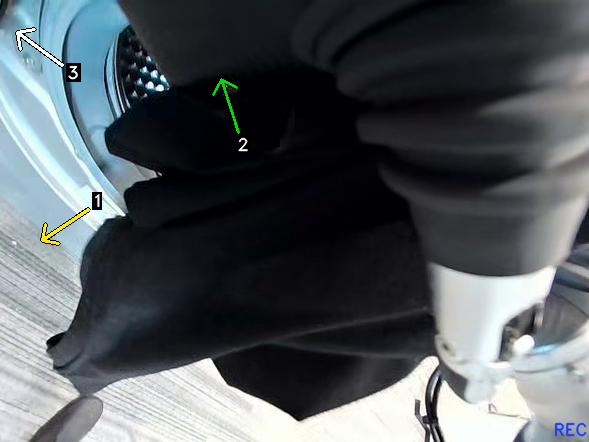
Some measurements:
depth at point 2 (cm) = 11.7
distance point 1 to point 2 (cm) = 54.0
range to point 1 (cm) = 47.6
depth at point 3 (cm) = 23.2
